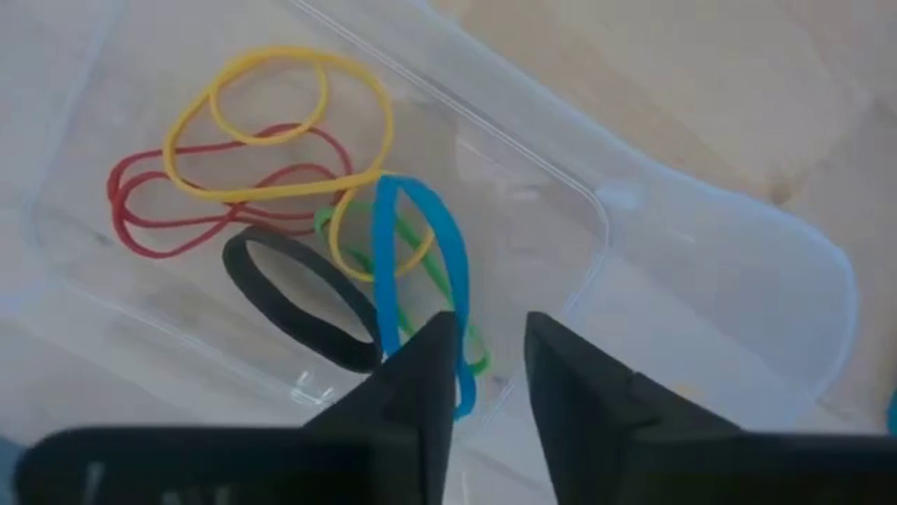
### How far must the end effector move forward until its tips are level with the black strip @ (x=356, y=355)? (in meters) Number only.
0.025

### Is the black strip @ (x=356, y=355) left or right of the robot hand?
left

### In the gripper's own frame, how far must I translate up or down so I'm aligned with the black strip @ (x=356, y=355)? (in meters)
down 0.024

